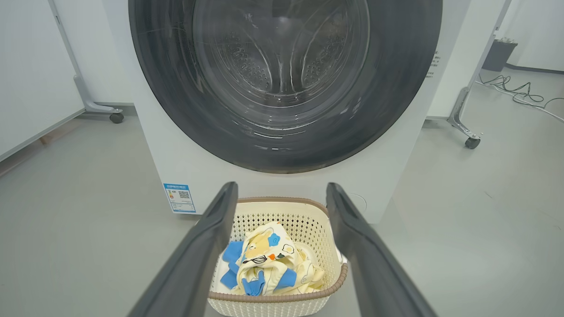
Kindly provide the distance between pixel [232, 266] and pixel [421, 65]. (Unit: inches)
20.7 inches
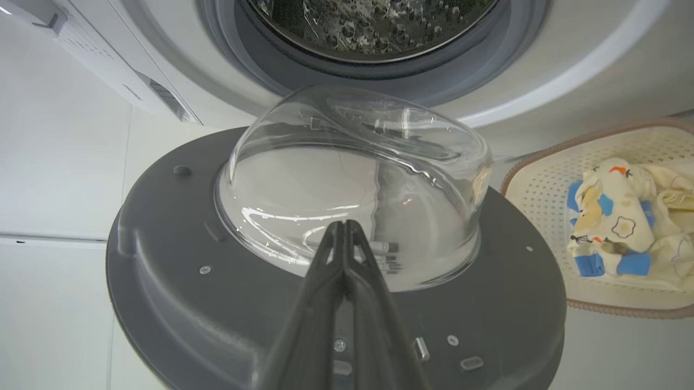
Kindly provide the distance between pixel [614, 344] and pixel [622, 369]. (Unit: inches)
1.5 inches
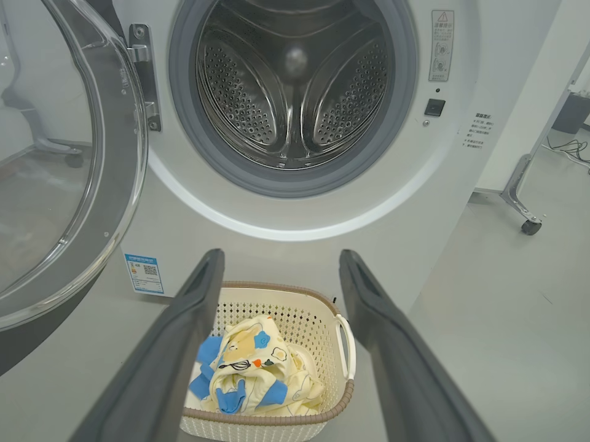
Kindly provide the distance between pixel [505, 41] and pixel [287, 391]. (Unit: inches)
20.9 inches
